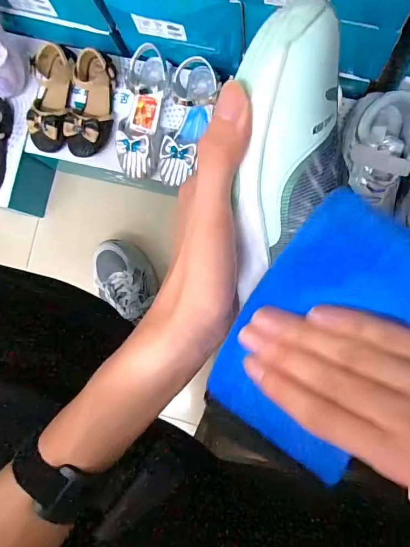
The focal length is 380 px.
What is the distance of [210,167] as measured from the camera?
0.616 feet

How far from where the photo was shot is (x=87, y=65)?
0.686 meters

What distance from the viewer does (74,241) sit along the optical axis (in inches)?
32.55

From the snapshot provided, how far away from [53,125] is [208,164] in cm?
58.6

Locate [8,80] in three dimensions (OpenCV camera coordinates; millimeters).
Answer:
(-340, -335, 689)

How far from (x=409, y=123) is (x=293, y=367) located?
1.646 feet

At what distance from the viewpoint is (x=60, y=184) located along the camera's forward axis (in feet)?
2.647

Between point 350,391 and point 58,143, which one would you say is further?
point 58,143

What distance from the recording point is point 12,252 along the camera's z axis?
2.623 ft

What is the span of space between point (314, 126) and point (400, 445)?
16.3cm

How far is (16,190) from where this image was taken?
762mm

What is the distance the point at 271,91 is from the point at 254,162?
0.034 m

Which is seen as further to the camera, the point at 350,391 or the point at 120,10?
the point at 120,10

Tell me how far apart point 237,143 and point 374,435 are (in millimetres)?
161

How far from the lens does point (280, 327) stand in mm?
200

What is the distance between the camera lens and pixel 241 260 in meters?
0.247

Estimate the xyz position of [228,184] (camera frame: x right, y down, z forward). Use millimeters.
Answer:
(13, -45, 196)

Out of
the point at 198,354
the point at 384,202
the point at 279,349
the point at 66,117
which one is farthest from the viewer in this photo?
the point at 66,117

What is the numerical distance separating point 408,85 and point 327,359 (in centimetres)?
49.9

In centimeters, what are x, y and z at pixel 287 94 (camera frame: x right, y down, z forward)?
(4.0, -8.6, 18.2)

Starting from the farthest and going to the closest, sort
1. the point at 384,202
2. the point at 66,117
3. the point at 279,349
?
1. the point at 66,117
2. the point at 384,202
3. the point at 279,349

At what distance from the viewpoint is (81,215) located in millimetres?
811
